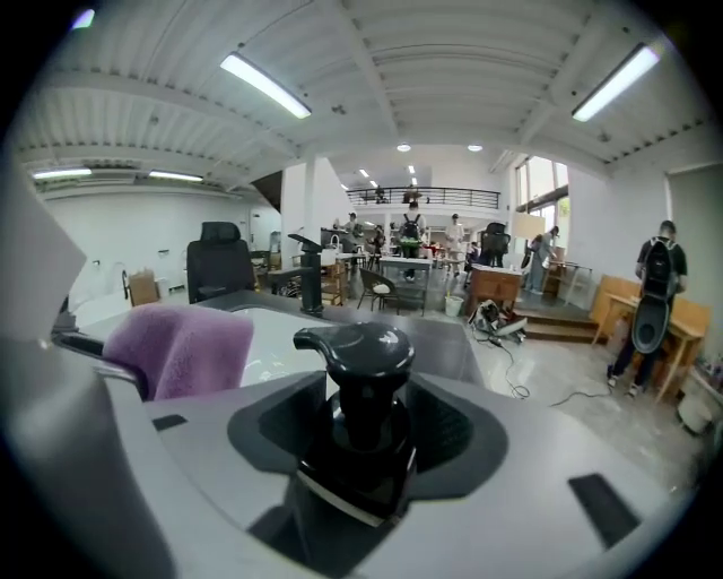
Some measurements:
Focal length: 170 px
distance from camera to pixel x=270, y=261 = 3.737 m
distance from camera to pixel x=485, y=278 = 1.884 m
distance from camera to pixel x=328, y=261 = 2.432 m
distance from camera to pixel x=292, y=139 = 2.372 m
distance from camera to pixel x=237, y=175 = 3.095 m
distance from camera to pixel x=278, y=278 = 0.355 m
